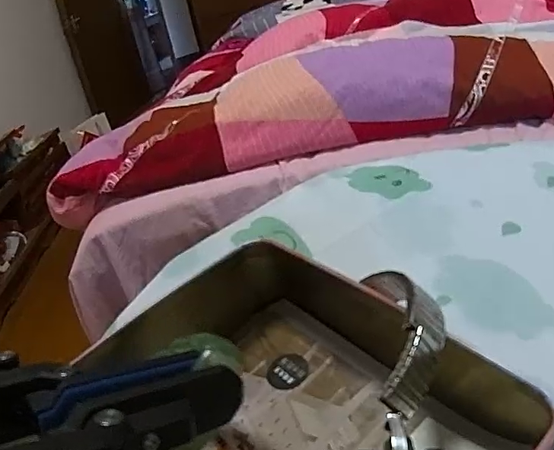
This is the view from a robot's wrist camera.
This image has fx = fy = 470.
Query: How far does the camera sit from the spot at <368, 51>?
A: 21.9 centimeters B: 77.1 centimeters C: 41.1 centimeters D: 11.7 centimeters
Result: B
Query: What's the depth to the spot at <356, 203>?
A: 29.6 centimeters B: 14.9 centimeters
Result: A
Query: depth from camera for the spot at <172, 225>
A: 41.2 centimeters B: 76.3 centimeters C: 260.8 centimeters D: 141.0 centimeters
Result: B
